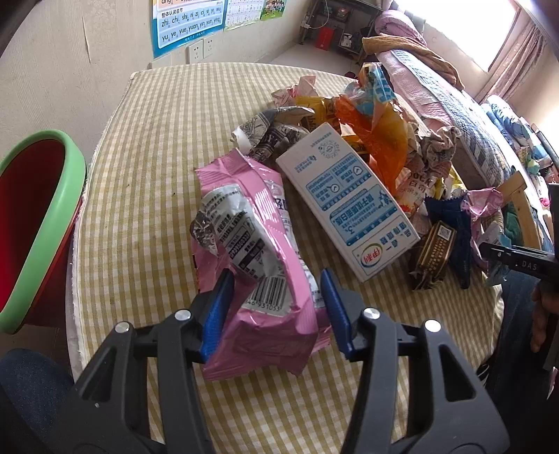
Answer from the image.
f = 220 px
depth of pixel (367, 91) (cm) = 15
pixel (342, 379) distance from viewpoint (cm) = 12
estimated depth of pixel (262, 158) (cm) = 17
pixel (259, 36) observed depth (cm) = 90
pixel (426, 272) camera distance (cm) = 14
camera depth of pixel (397, 84) (cm) = 61
pixel (223, 254) depth value (cm) = 12
